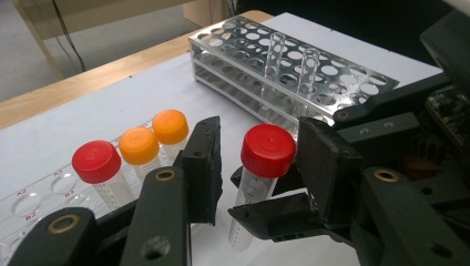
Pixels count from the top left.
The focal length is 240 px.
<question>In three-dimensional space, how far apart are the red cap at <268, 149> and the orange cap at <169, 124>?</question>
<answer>74 millimetres</answer>
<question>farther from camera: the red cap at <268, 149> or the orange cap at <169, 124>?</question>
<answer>the orange cap</answer>
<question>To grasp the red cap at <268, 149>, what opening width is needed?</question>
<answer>20 millimetres</answer>
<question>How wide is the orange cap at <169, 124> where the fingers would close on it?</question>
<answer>19 millimetres</answer>
